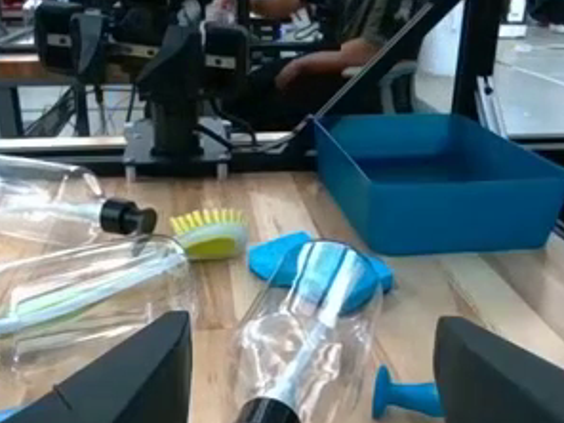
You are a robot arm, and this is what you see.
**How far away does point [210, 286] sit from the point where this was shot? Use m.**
0.494 m

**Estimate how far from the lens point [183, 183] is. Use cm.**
72.6 cm

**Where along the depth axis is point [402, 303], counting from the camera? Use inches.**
18.6 in

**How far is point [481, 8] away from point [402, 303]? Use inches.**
16.7 in

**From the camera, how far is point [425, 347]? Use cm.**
41.8 cm

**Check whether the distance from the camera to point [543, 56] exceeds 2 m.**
yes

